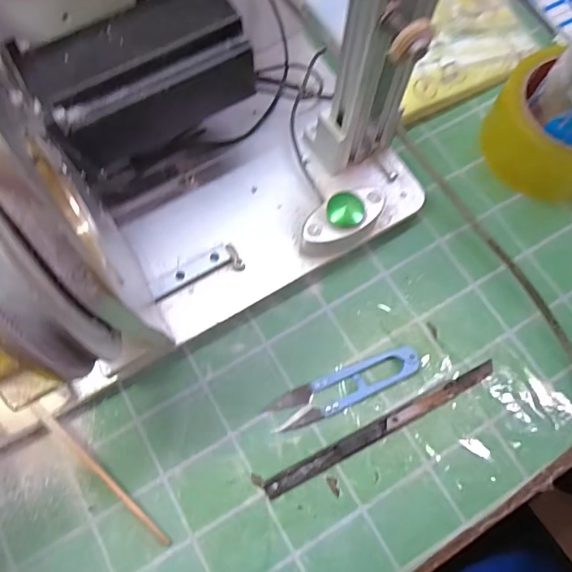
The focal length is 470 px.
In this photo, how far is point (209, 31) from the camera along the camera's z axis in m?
0.238

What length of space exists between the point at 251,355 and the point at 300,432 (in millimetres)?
58

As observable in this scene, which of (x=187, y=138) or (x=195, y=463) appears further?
(x=187, y=138)

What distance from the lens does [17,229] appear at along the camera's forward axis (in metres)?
0.133

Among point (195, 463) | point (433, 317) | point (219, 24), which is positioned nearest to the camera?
point (219, 24)

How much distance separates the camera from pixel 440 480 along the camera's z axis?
288 millimetres

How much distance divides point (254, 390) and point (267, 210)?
0.122m

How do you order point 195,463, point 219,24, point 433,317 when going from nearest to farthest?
point 219,24, point 195,463, point 433,317

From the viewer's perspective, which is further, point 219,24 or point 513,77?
point 513,77

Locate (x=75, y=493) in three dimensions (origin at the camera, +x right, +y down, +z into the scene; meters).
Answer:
(-0.128, 0.126, 0.281)

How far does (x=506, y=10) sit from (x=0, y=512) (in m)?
0.514

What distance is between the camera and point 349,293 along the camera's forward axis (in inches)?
12.78

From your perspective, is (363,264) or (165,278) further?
(363,264)

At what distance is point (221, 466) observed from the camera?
11.32 inches

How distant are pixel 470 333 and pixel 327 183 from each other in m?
0.139

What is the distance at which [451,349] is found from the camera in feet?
1.021

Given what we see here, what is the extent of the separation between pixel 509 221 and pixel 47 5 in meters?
0.321

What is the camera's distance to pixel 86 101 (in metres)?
0.229

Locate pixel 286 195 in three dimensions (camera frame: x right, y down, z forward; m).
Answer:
(0.000, -0.063, 0.323)

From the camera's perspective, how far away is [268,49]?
34.1 centimetres

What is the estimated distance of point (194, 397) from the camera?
0.988 ft

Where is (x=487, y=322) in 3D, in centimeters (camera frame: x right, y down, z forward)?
(13.5, 2.4, 31.7)

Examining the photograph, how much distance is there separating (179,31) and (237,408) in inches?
8.67
